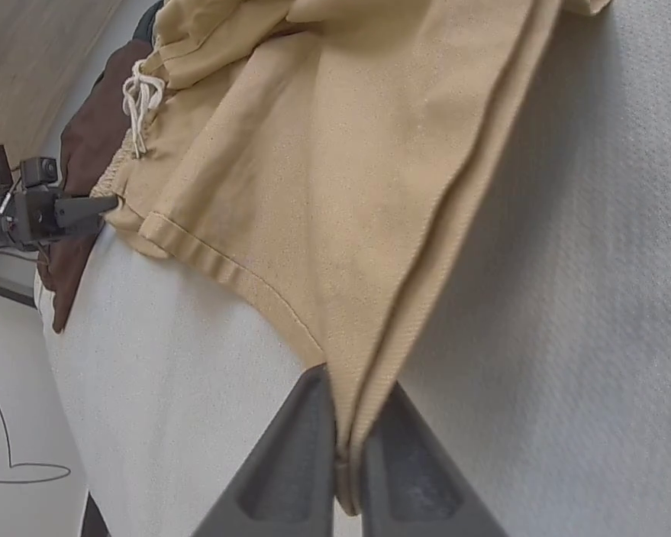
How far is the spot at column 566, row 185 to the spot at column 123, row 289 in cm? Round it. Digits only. 34
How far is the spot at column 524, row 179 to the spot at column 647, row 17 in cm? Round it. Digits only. 6
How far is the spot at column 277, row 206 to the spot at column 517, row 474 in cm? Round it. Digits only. 13
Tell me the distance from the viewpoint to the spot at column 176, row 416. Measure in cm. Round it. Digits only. 21
